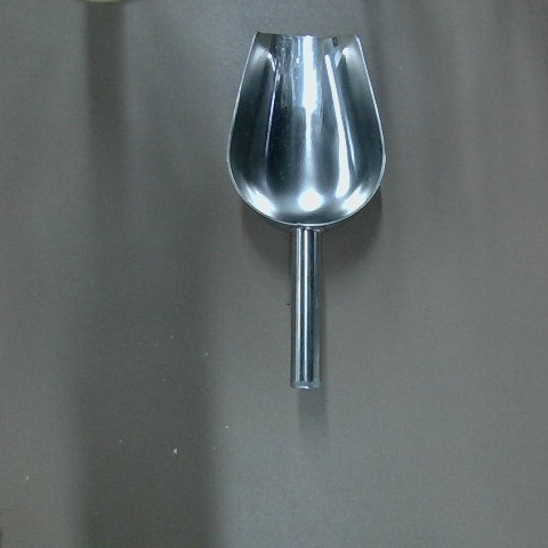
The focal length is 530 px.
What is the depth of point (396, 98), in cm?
36.6
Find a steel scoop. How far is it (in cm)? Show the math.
Pixel: (305, 150)
Endpoints: (298, 388), (310, 36)
Size in the image = √((310 - 298)² + (388 - 36)²) = 352 px
Actual size ≈ 23.0 cm
Distance = focal length × actual size / size in the image = 530 × 23.0 / 352 = 34.6 cm
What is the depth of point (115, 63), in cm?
36.0
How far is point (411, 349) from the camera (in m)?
0.356
